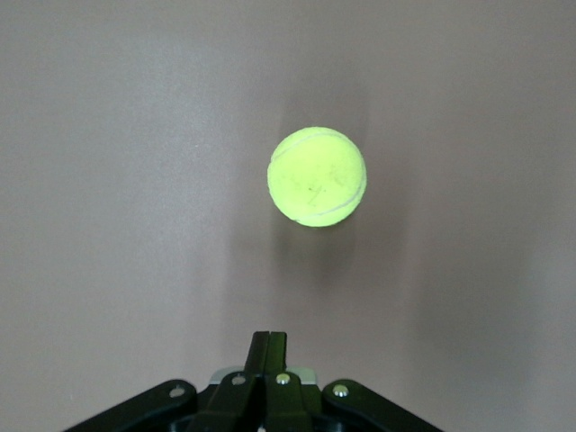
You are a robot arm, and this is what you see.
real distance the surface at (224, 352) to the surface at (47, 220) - 16 cm
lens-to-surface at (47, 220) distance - 24 cm
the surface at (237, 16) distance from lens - 25 cm
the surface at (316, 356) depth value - 28 cm
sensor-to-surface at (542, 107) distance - 28 cm
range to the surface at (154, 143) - 25 cm
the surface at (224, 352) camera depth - 27 cm
